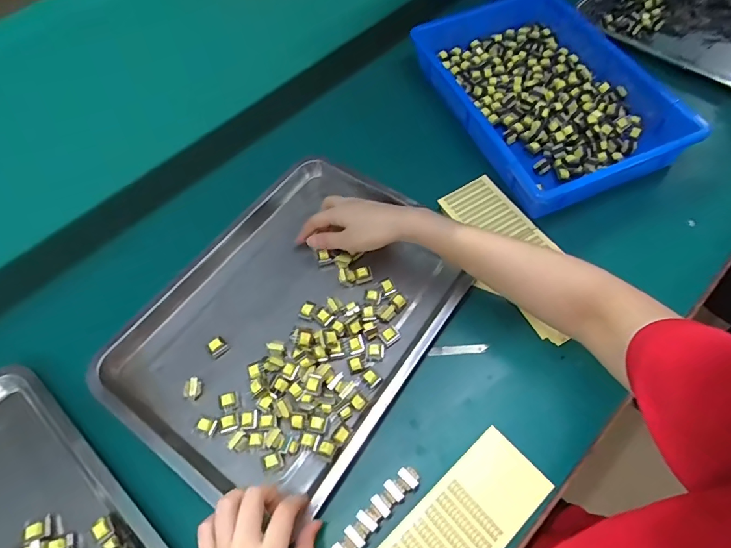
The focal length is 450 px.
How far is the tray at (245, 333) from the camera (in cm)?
51.3
